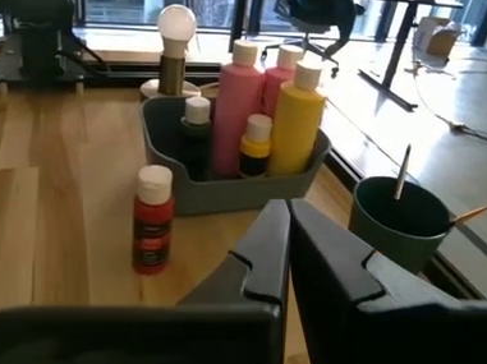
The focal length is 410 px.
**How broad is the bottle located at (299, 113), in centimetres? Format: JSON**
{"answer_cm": 4.7}

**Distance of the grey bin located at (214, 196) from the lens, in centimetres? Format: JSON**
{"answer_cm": 43.4}

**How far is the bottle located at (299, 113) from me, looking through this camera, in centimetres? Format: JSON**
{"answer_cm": 43.2}

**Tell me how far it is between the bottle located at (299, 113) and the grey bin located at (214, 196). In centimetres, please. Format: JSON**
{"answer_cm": 12.5}

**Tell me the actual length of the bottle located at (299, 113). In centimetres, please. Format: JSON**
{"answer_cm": 12.5}

